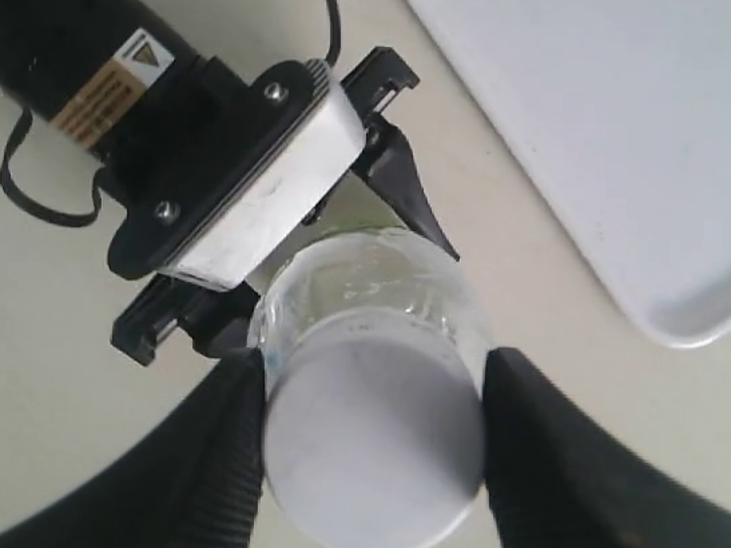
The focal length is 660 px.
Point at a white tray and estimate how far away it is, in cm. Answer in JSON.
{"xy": [627, 50], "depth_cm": 33.8}
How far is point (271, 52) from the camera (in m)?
0.35
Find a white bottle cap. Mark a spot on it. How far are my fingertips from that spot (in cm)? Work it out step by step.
Where the fingertips would meet: at (377, 400), depth ~ 12.0 cm
White bottle cap: at (360, 453), depth ~ 8.2 cm
Forward = object depth - fingertip depth = 8.2 - 12.0 = -3.8 cm
Right of the fingertips ~ -0.3 cm
Down from the fingertips ~ -0.4 cm
Distance = sqrt(forward**2 + right**2 + down**2) = sqrt((-3.8)**2 + (-0.3)**2 + (-0.4)**2) = 3.8 cm
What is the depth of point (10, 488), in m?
0.36
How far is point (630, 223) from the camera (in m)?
0.34
